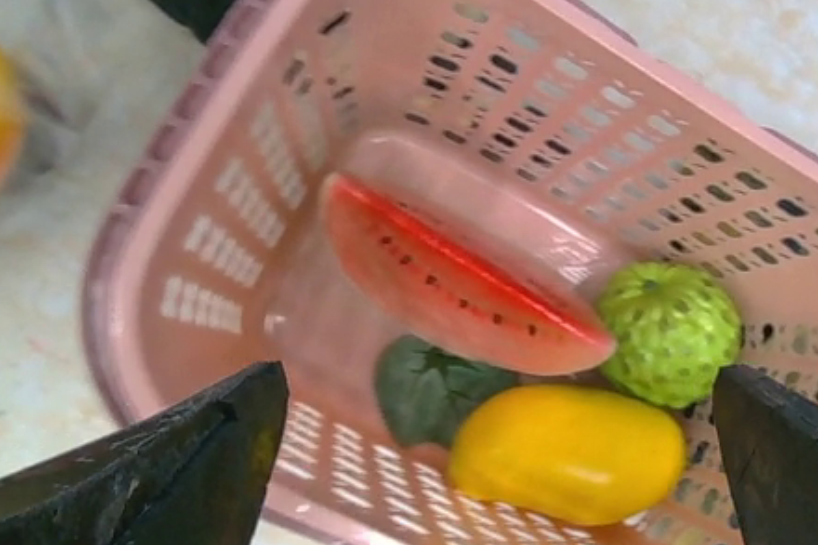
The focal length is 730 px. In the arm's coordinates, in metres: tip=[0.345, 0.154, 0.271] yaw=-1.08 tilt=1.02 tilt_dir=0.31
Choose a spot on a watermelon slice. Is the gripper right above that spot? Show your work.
Watermelon slice: pixel (458, 292)
Where the gripper would land: (372, 355)
Error right in the picture ≈ 0.033 m
Error up in the picture ≈ 0.030 m
Picture right, in the arm's axes = (cos(yaw), sin(yaw)) = (cos(-1.08), sin(-1.08)) = (0.471, -0.882)
Picture up, in the arm's axes = (-sin(yaw), cos(yaw)) = (0.882, 0.471)
Move = error right · picture right + error up · picture up = 0.033 · (0.471, -0.882) + 0.030 · (0.882, 0.471) = (0.042, -0.015) m
New position = tip + move = (0.345, 0.154) + (0.042, -0.015) = (0.387, 0.139) m
Length of the move = √(0.042² + (-0.015)²) = 0.045 m
Lined up (within 0.02 m)? 0.045 ≥ 0.02, so no
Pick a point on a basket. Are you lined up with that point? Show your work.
Basket: pixel (396, 51)
Where the gripper would land: (372, 355)
Error right in the picture ≈ -0.005 m (measured parallel to the ground, though from here the point appears right of the landing spot)
Error up in the picture ≈ 0.125 m
Picture right, in the arm's axes = (cos(yaw), sin(yaw)) = (cos(-1.08), sin(-1.08)) = (0.471, -0.882)
Picture up, in the arm's axes = (-sin(yaw), cos(yaw)) = (0.882, 0.471)
Move = error right · picture right + error up · picture up = -0.005 · (0.471, -0.882) + 0.125 · (0.882, 0.471) = (0.108, 0.063) m
New position = tip + move = (0.345, 0.154) + (0.108, 0.063) = (0.453, 0.217) m
Length of the move = √(0.108² + 0.063²) = 0.125 m
Lined up (within 0.02 m)? 0.125 ≥ 0.02, so no
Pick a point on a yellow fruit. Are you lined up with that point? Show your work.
Yellow fruit: pixel (582, 456)
Where the gripper would land: (372, 355)
Error right in the picture ≈ 0.097 m
Error up in the picture ≈ -0.048 m
Picture right, in the arm's axes = (cos(yaw), sin(yaw)) = (cos(-1.08), sin(-1.08)) = (0.471, -0.882)
Picture up, in the arm's axes = (-sin(yaw), cos(yaw)) = (0.882, 0.471)
Move = error right · picture right + error up · picture up = 0.097 · (0.471, -0.882) + (-0.048) · (0.882, 0.471) = (0.003, -0.108) m
New position = tip + move = (0.345, 0.154) + (0.003, -0.108) = (0.348, 0.046) m
Length of the move = √(0.003² + (-0.108)²) = 0.108 m
Lined up (within 0.02 m)? 0.108 ≥ 0.02, so no
